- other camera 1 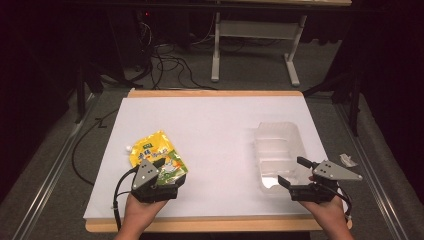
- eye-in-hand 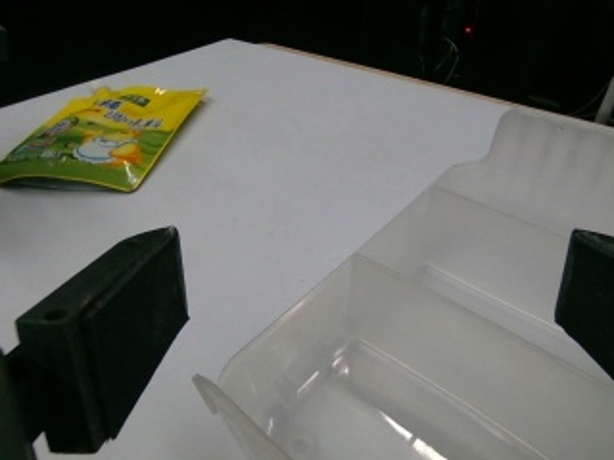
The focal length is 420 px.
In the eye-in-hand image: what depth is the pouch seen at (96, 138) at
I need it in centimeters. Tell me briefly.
The depth is 40.2 cm.
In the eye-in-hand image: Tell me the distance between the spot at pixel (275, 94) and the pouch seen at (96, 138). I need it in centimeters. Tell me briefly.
It comes to 20.9 cm.
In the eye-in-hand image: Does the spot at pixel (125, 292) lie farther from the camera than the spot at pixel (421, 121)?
No.
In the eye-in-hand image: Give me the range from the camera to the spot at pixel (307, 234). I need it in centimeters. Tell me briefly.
30.5 cm from the camera.
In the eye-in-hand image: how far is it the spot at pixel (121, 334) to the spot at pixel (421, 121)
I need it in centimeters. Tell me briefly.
Close to 41.5 cm.
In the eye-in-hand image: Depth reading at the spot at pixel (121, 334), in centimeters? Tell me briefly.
I'd estimate 7.0 cm.
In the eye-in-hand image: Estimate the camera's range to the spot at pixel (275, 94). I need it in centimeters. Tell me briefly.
The camera is 51.3 cm from the spot at pixel (275, 94).
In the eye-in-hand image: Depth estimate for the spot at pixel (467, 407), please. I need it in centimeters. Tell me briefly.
Looks like 19.2 cm.
